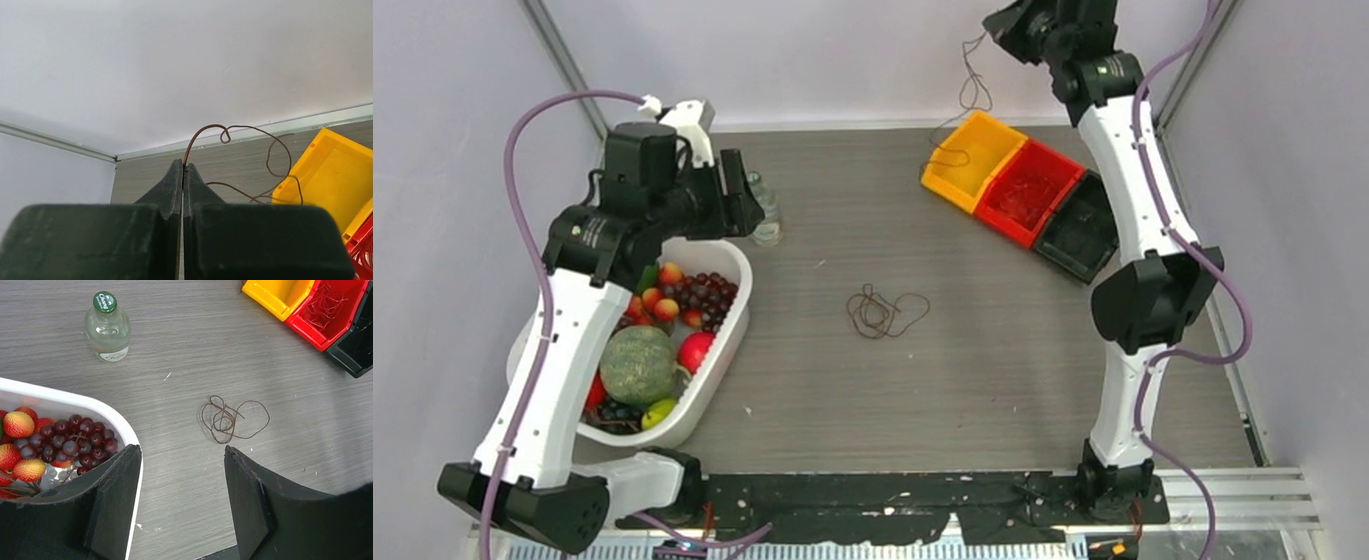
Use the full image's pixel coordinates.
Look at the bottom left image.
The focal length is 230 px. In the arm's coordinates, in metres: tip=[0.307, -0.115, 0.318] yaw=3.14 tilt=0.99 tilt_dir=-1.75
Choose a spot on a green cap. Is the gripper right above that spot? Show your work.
Green cap: pixel (105, 302)
Going straight down, the gripper lands at: (142, 444)
Error right in the picture ≈ -0.061 m
Error up in the picture ≈ 0.170 m
Picture right, in the arm's axes = (cos(yaw), sin(yaw)) = (cos(3.14), sin(3.14)) = (-1.000, 0.002)
Picture up, in the arm's axes = (-sin(yaw), cos(yaw)) = (-0.002, -1.000)
Move = error right × picture right + error up × picture up = -0.061 × (-1.000, 0.002) + 0.170 × (-0.002, -1.000) = (0.061, -0.170) m
Target = tip + move = (0.307, -0.115) + (0.061, -0.170) = (0.368, -0.285) m
Distance to move = √(0.061² + (-0.170)²) = 0.181 m
Lined up (within 0.02 m)? 0.181 ≥ 0.02, so no
